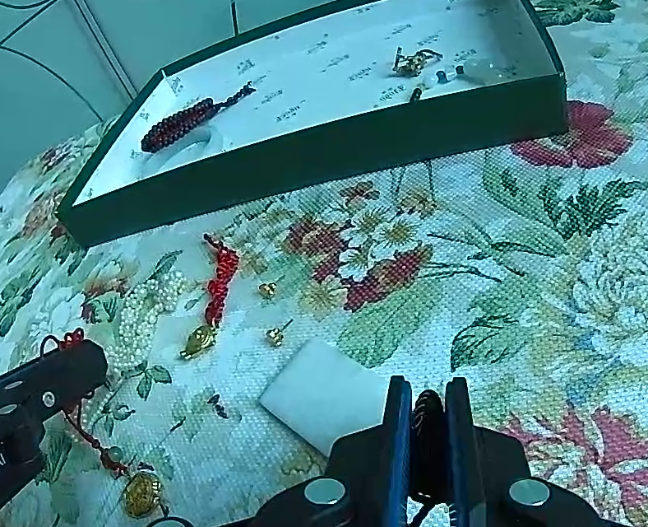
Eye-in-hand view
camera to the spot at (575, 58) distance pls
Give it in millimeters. The camera is 276 mm from the spot at (575, 58).
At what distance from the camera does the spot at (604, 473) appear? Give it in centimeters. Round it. I'd estimate 13 cm.
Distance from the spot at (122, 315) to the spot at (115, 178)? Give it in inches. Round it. ~6 in
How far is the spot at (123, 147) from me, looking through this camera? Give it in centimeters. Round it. I'd say 40 cm.
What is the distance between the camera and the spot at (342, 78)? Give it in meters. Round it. It's 0.36 m away.
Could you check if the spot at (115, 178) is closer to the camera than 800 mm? yes
